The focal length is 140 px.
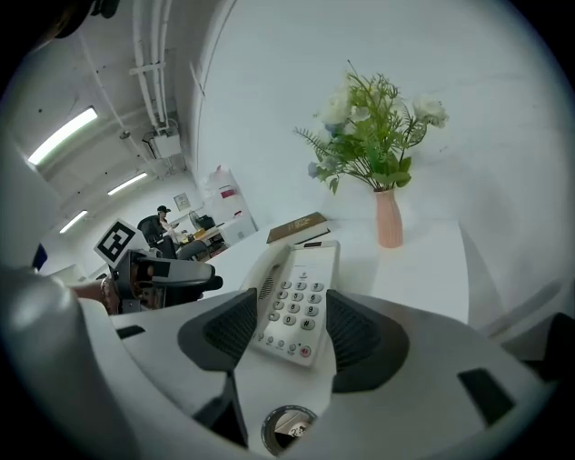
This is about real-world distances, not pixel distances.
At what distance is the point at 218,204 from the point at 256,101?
2.941 feet

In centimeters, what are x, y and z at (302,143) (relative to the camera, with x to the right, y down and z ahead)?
(5.6, -32.8, 46.4)

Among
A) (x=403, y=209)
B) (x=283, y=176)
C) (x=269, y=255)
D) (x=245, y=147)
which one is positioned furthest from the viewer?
(x=245, y=147)

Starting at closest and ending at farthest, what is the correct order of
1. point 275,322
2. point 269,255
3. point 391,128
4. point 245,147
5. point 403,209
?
point 391,128 → point 275,322 → point 269,255 → point 403,209 → point 245,147

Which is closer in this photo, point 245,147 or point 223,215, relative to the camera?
point 245,147

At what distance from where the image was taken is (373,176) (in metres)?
0.204

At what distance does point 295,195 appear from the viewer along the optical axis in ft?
2.113

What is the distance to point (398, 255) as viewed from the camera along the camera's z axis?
237 millimetres

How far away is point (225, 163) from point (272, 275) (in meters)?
1.316

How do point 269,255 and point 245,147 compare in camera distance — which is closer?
point 269,255

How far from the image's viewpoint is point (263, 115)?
1.724ft

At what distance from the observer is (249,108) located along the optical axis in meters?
0.567

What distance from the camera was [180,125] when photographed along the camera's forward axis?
2.289 metres

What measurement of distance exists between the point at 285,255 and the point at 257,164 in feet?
2.242

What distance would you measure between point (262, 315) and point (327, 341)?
10.8 cm

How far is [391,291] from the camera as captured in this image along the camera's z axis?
18.4 cm

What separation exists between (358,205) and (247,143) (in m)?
0.732

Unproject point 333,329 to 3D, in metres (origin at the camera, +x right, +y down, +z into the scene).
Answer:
(0.033, 0.070, 0.083)

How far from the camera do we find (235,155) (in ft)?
3.083

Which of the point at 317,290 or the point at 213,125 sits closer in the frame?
the point at 317,290

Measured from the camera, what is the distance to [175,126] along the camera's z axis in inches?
81.87

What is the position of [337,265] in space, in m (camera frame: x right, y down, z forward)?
(0.085, 0.060, 0.223)

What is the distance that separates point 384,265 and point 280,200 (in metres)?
0.629
